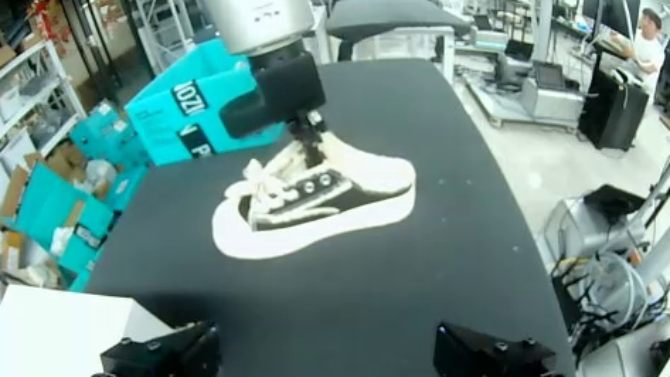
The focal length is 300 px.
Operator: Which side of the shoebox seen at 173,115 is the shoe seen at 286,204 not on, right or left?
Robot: Left
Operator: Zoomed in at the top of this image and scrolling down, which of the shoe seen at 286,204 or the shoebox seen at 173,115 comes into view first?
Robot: The shoebox
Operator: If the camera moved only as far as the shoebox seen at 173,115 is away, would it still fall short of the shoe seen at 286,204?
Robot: No
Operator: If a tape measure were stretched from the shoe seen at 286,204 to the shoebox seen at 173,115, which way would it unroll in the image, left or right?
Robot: Left
